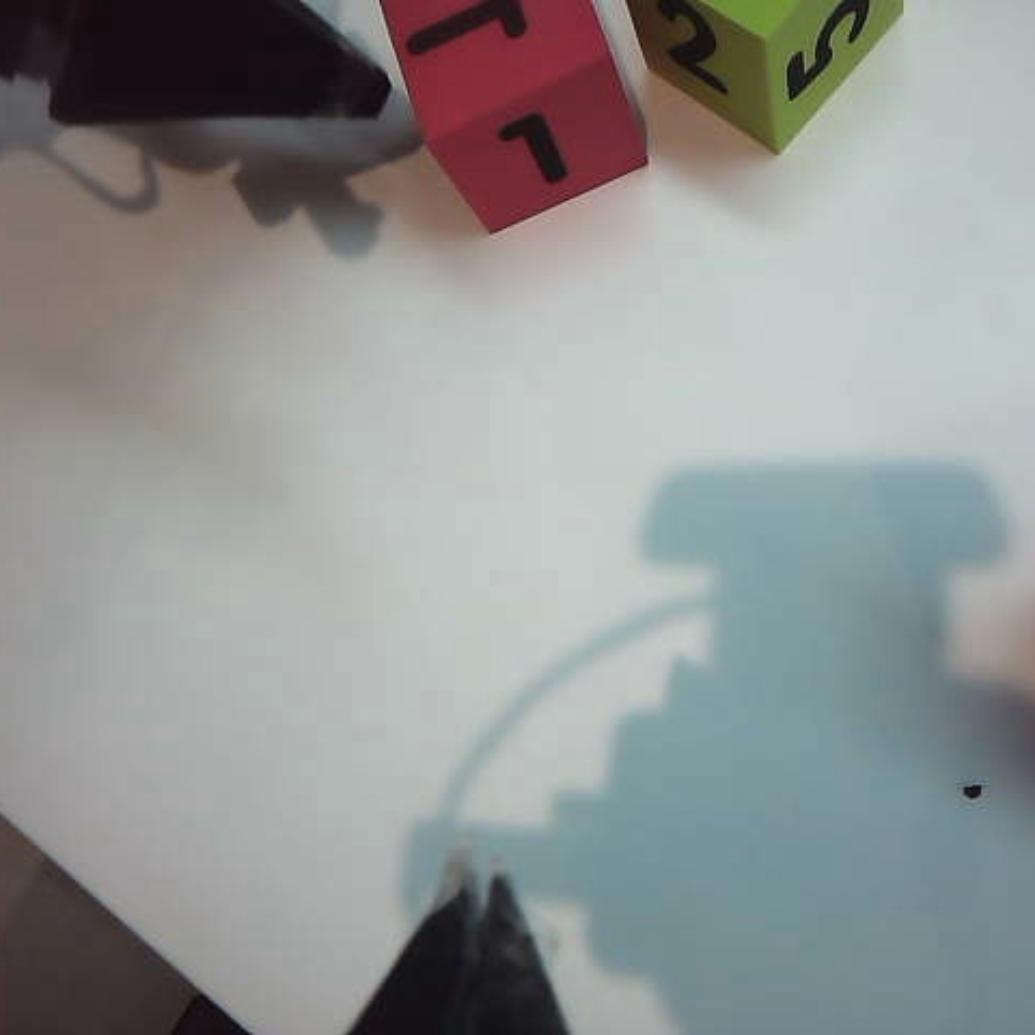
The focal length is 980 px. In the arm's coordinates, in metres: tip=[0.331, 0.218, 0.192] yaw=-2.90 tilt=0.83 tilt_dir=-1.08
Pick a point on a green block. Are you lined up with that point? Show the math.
Green block: pixel (762, 63)
Spot straight below the gripper: (702, 818)
Error right in the picture ≈ 0.022 m
Error up in the picture ≈ 0.174 m
Picture right, in the arm's axes = (cos(yaw), sin(yaw)) = (cos(-2.90), sin(-2.90)) = (-0.971, -0.239)
Picture up, in the arm's axes = (-sin(yaw), cos(yaw)) = (0.239, -0.971)
Move = error right × picture right + error up × picture up = 0.022 × (-0.971, -0.239) + 0.174 × (0.239, -0.971) = (0.020, -0.174) m
Target = tip + move = (0.331, 0.218) + (0.020, -0.174) = (0.351, 0.044) m
Length of the move = √(0.020² + (-0.174)²) = 0.175 m
Lined up (within 0.02 m)? 0.175 ≥ 0.02, so no
